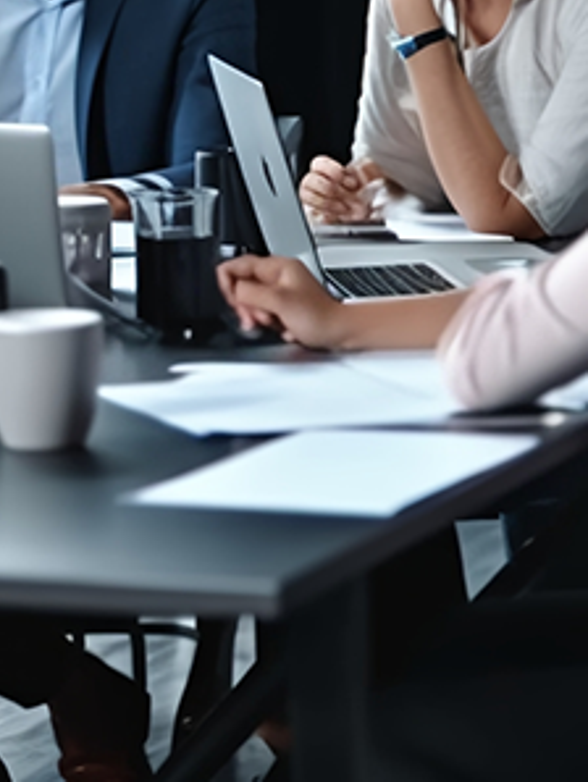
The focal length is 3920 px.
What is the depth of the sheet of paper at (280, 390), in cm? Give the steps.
Edge pixels: (101, 399), (445, 383)
Physical span ≈ 23.5 cm
Apparent span = √((445 − 101)² + (399 − 383)²) = 344 px
Distance from the camera = focal length × physical span ÷ apparent span = 3920 × 23.5 ÷ 344 = 267.8 cm
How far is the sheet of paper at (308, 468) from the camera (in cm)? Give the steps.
Edge pixels: (132, 501), (536, 438)
Physical span ≈ 25.8 cm
Apparent span = √((536 − 132)² + (501 − 438)²) = 409 px
Distance from the camera = focal length × physical span ÷ apparent span = 3920 × 25.8 ÷ 409 = 247.3 cm
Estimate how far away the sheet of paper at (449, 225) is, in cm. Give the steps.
Edge pixels: (390, 199), (501, 241)
Physical span ≈ 10.5 cm
Apparent span = √((501 − 390)² + (241 − 199)²) = 119 px
Distance from the camera = focal length × physical span ÷ apparent span = 3920 × 10.5 ÷ 119 = 345.9 cm
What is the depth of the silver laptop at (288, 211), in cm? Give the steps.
Edge pixels: (210, 59), (446, 292)
Physical span ≈ 25.4 cm
Apparent span = √((446 − 210)² + (292 − 59)²) = 332 px
Distance from the camera = focal length × physical span ÷ apparent span = 3920 × 25.4 ÷ 332 = 299.9 cm
